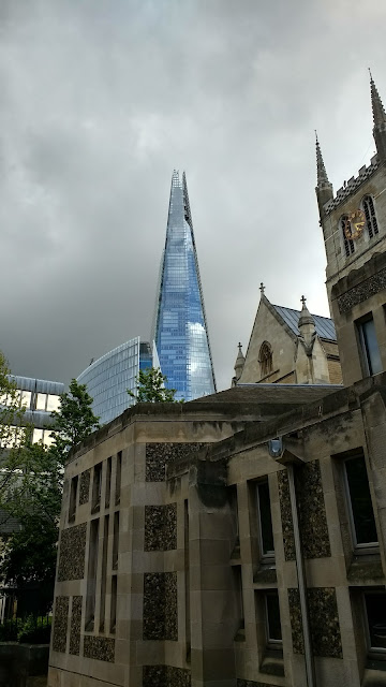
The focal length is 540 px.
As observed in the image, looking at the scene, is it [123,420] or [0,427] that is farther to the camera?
[0,427]

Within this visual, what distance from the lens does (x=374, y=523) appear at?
8547 millimetres

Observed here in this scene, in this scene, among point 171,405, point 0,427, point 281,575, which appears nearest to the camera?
point 281,575

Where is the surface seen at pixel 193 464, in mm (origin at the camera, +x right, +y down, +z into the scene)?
(12, 2628, 11852)

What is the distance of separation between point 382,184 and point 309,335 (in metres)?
17.4

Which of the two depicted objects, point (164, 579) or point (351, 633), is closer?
point (351, 633)

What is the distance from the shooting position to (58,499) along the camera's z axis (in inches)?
1134

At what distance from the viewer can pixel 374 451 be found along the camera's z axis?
805 cm

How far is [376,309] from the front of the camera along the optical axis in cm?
1106

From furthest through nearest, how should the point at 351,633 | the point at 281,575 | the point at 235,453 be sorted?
the point at 235,453 > the point at 281,575 > the point at 351,633

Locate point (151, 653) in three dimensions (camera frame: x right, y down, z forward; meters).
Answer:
(-0.97, 7.23, 12.72)

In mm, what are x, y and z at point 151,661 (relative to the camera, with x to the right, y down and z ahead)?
(-960, 7392, 12648)

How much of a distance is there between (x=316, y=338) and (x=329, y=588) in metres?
25.8

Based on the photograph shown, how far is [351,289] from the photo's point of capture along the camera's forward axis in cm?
1179

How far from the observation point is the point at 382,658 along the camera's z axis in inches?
311

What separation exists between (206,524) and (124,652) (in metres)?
4.28

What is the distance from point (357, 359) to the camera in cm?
1138

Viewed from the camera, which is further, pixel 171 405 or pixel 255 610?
pixel 171 405

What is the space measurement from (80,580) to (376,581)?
11.4 metres

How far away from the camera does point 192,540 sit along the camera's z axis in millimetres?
11477

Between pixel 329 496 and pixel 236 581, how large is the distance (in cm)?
348

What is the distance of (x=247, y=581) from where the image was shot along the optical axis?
1060cm

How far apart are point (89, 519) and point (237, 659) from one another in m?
7.57
